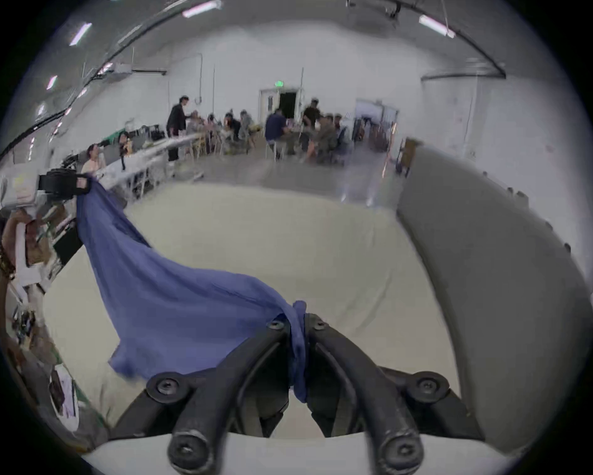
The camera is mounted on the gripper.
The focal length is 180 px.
Out of the surface at (382,133) and the surface at (393,190), the one further from the camera is the surface at (382,133).
Out of the surface at (335,101) and the surface at (391,178), the one further from the camera is the surface at (335,101).
Out of the surface at (332,162) and the surface at (363,199), the one further from the camera is the surface at (332,162).
The distance from the camera to the surface at (172,118) is 2.85m.
The distance separating the surface at (382,133) and the surface at (172,118) is roughly 6.73m.
The distance from the surface at (363,199) to the surface at (332,162) is 2.16m.
